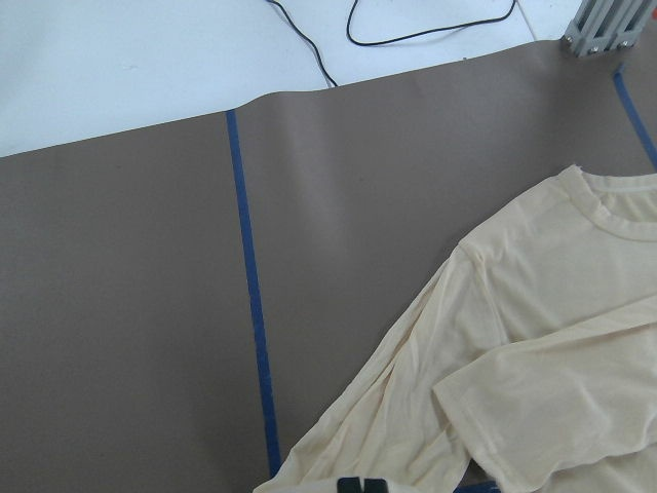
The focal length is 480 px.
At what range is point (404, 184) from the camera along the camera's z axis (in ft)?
1.526

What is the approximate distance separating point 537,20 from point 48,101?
696 mm

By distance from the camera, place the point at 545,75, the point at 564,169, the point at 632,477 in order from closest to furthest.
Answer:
the point at 632,477, the point at 564,169, the point at 545,75

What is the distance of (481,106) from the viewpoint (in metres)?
0.491

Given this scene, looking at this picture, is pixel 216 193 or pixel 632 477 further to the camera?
pixel 216 193

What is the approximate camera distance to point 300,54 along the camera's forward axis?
2.204 feet

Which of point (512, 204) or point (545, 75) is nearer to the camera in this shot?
point (512, 204)

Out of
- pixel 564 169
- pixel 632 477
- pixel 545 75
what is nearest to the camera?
pixel 632 477

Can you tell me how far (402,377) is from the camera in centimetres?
38.8

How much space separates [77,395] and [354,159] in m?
0.334

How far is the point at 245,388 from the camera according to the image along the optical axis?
1.330ft

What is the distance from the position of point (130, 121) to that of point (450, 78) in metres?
0.423

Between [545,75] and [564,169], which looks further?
[545,75]

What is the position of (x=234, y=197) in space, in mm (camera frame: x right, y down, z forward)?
(-94, -51, 474)

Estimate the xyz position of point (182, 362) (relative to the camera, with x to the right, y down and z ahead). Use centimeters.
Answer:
(-12.8, 9.9, 41.8)

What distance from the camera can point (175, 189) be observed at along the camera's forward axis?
1.583ft

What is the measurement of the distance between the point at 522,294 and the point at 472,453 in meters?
0.139

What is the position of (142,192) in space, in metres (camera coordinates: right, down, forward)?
(-0.189, -0.058, 0.484)

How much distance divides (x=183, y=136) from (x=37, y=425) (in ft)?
0.997

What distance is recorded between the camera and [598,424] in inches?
14.45

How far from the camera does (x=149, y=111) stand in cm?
65.4

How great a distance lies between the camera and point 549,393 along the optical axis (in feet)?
1.245

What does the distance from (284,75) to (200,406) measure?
0.455 m
